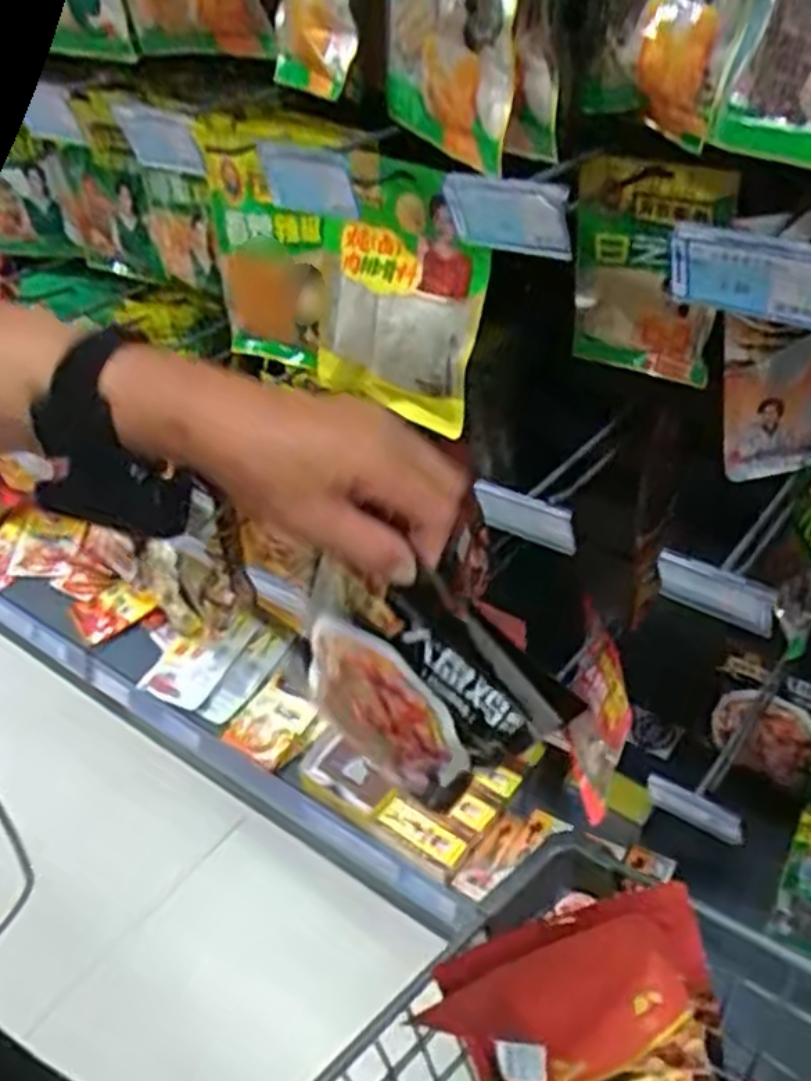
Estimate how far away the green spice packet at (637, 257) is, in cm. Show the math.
Edges: (656, 160), (656, 379)
Physical size: about 17.8 cm
Size in pixels = 379 - 160 = 219 px
Focal length: about 890 px
Depth = focal length * physical size / size in pixels = 890 * 17.8 / 219 = 72.3 cm
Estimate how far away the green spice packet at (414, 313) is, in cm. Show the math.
Edges: (423, 165), (381, 405)
Physical size: about 20.1 cm
Size in pixels = sqrt((423 - 381)^2 + (405 - 165)^2) = 244 px
Depth = focal length * physical size / size in pixels = 890 * 20.1 / 244 = 73.3 cm
